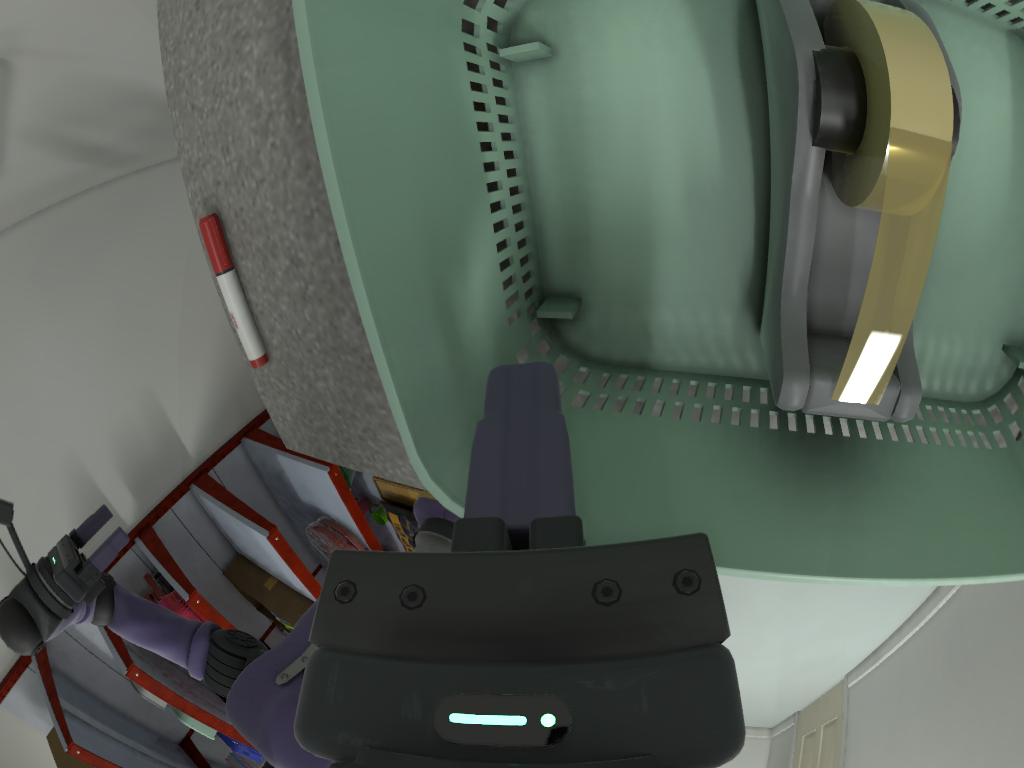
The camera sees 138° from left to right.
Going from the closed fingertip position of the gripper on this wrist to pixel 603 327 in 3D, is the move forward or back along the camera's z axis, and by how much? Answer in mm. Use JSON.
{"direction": "forward", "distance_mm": 65}

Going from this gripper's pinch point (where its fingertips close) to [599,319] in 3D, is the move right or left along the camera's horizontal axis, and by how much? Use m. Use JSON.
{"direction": "right", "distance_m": 0.037}

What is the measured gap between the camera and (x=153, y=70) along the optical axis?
40.8 cm

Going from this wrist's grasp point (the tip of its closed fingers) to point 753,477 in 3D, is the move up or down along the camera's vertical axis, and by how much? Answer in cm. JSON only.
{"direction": "down", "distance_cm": 3.6}

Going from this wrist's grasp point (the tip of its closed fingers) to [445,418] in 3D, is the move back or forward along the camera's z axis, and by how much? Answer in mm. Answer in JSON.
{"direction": "forward", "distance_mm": 27}

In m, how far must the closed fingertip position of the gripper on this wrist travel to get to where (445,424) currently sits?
0.043

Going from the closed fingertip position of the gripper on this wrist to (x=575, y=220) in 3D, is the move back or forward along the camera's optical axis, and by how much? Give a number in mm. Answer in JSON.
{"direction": "forward", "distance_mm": 42}

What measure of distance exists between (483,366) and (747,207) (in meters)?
0.125

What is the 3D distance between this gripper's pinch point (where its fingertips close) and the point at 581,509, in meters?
0.055

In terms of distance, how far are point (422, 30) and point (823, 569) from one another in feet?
0.734

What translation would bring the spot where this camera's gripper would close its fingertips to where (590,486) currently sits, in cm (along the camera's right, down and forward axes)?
(2.6, 3.9, 2.7)

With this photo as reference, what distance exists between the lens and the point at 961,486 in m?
0.102

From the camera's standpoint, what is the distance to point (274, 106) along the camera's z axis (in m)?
0.193

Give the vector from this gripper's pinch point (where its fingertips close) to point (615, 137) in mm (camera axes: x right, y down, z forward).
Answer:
(37, -98, 16)

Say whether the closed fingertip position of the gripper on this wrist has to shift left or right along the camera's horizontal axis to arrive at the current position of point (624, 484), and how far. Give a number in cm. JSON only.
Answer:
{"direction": "right", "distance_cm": 3.9}

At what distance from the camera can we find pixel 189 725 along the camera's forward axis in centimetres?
81.0

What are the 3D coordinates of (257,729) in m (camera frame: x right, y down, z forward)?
(-0.284, 0.386, 0.302)

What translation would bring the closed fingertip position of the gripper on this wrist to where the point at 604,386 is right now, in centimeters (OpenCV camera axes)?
(3.9, 0.1, 6.6)

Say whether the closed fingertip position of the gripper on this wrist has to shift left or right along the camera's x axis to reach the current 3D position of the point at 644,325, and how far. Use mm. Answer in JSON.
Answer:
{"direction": "right", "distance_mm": 56}
